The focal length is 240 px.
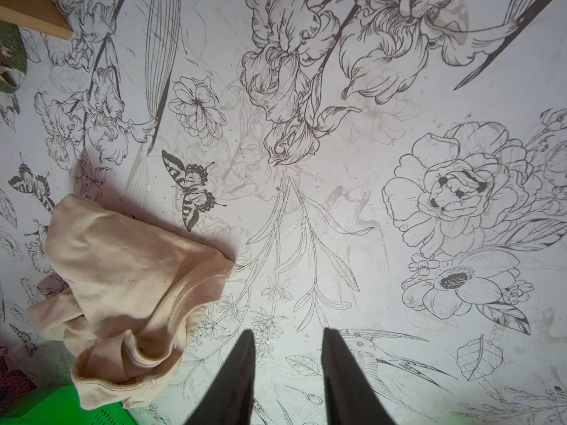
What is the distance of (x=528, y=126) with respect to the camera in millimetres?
166

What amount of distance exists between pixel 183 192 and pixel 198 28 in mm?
152

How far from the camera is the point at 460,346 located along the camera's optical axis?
24.2cm

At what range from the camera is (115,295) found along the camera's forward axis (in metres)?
0.277

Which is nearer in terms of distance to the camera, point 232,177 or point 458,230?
point 458,230

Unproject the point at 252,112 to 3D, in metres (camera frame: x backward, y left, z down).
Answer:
(-0.222, 0.028, -0.087)

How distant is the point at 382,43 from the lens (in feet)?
0.572

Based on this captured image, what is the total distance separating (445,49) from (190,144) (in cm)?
23.3

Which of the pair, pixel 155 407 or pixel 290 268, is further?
pixel 155 407

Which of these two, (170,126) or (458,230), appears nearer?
(458,230)

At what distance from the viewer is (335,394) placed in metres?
0.076

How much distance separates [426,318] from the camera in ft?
0.793

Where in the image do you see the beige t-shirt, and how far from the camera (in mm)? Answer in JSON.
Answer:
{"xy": [129, 294], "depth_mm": 276}

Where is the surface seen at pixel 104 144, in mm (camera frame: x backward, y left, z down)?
(-288, 211, -75)

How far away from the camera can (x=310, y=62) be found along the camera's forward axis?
0.193 m

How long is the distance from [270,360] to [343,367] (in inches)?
11.83

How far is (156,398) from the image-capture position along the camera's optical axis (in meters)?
0.466

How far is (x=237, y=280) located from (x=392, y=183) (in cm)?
20.6
